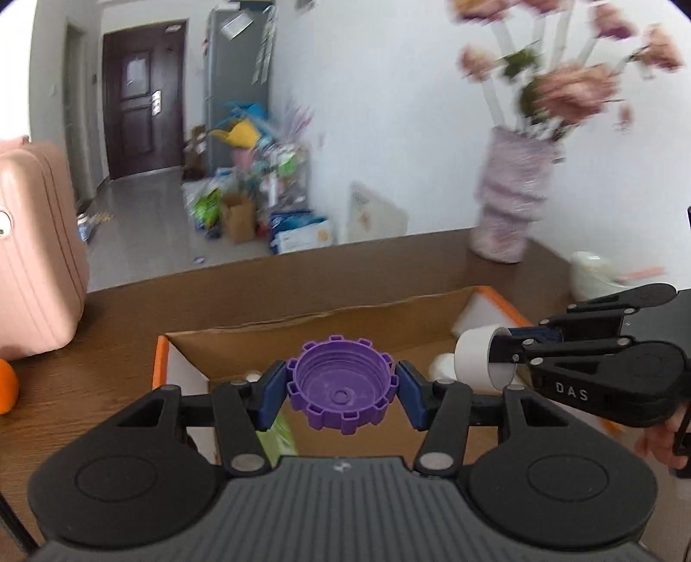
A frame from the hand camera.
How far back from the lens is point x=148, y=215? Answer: Roughly 99.3 in.
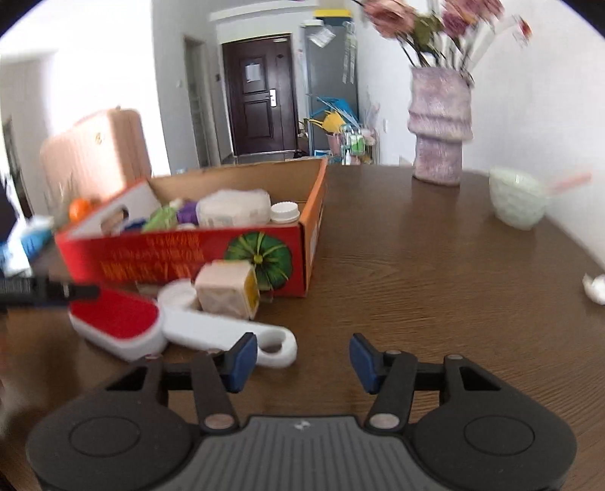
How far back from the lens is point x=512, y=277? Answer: Roughly 9.7 in.
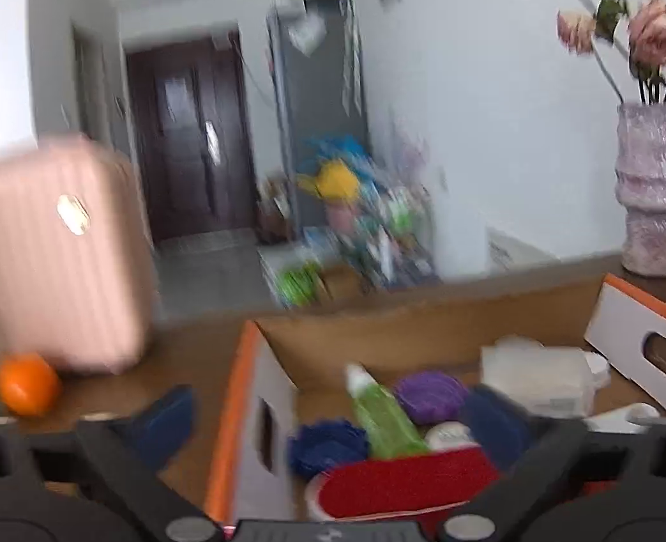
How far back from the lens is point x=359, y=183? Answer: Roughly 100.0 in.
